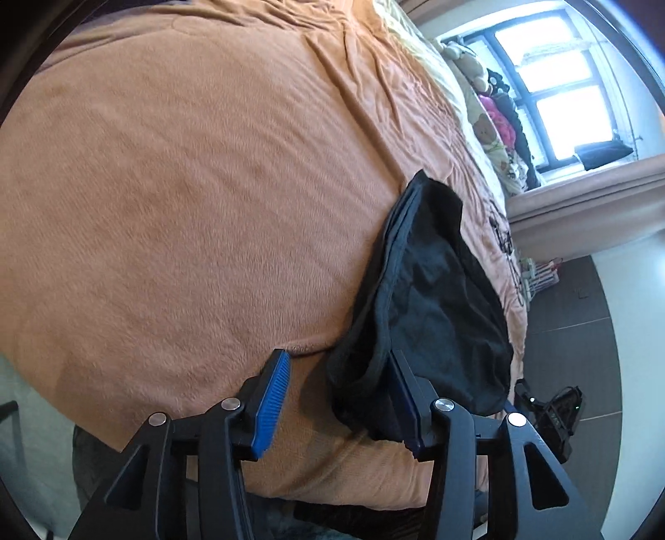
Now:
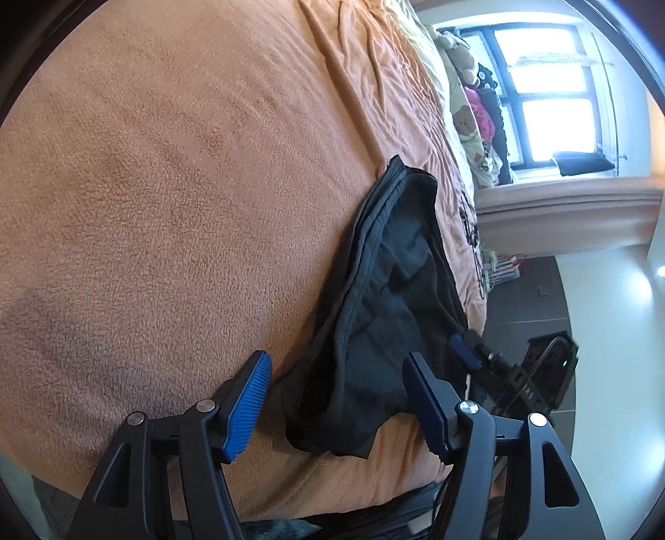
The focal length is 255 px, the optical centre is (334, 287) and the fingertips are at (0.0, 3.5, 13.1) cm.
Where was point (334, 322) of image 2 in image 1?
[370, 310]
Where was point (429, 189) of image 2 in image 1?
[451, 199]
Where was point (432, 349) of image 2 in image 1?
[467, 348]
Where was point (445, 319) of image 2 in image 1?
[479, 320]
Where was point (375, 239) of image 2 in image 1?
[400, 243]
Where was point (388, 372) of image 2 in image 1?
[425, 365]
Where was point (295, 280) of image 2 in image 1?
[334, 276]
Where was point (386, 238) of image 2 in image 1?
[411, 243]
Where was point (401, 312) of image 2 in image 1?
[431, 311]
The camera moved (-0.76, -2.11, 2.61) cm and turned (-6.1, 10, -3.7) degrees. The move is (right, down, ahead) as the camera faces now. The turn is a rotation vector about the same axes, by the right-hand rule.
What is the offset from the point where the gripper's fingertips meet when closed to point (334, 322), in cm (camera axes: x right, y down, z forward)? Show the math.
Same point in image 1: (370, 310)
Lens distortion: small
Corrected for the turn = (370, 310) rotated by (6.1, -10, 3.7) degrees = (325, 283)
Shift in y = 283 − 322 = -39 px
Pixels from centre = 283 − 287 = -4 px
Depth = (focal length × move down − pixels from centre × move ahead) ÷ shift = (255 × (-2.11) − (-4) × 2.61) ÷ (-39) = (-538.05 − (-10.44)) ÷ (-39) = -527.61 ÷ (-39) = 13.5 cm
Right of the camera = (x − centre x) × depth ÷ focal length = (334 − 334) × 13.5 ÷ 255 = 0.0 cm
Down from the camera = (y − centre y) × depth ÷ focal length = (322 − 287) × 13.5 ÷ 255 = 1.9 cm
Offset = (right, down, depth) − fingertips = (0.0, 1.9, 13.5) − (0.0, 3.5, 13.1) = (0.0, -1.6, 0.4) cm
Between the fingers? maybe
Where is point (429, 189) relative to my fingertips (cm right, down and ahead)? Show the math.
Same point in image 1: (451, 199)
Lens distortion: too large to triangulate
Depth ≈ 28.8 cm
Right of the camera ≈ 11.9 cm
Down from the camera ≈ -12.4 cm
Offset = (right, down, depth) − fingertips = (11.9, -12.4, 28.8) − (0.0, 3.5, 13.1) = (11.9, -15.9, 15.7) cm
Between the fingers? no
